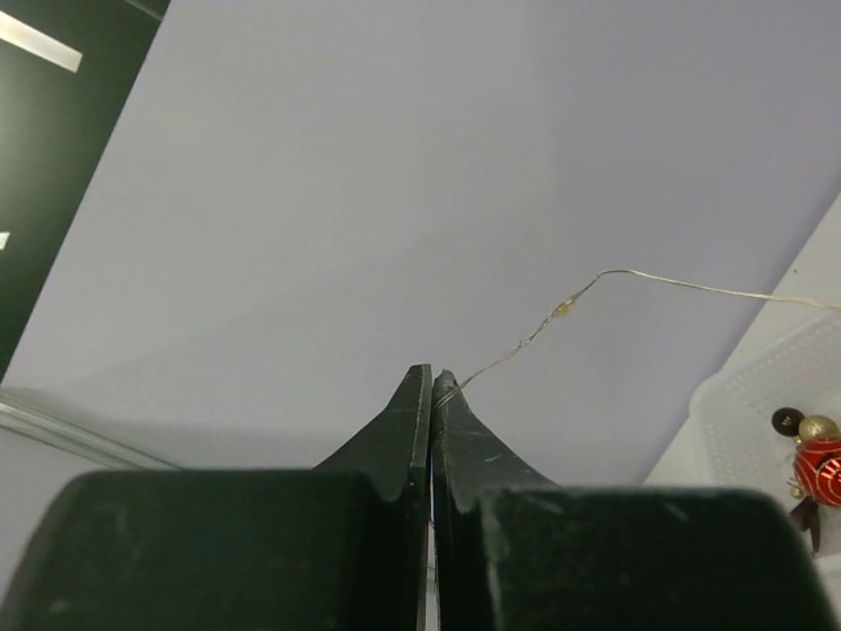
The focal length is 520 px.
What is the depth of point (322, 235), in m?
0.710
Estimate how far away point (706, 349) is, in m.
0.812
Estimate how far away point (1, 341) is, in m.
2.608
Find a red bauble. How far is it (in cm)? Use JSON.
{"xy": [819, 454], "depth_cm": 53.6}
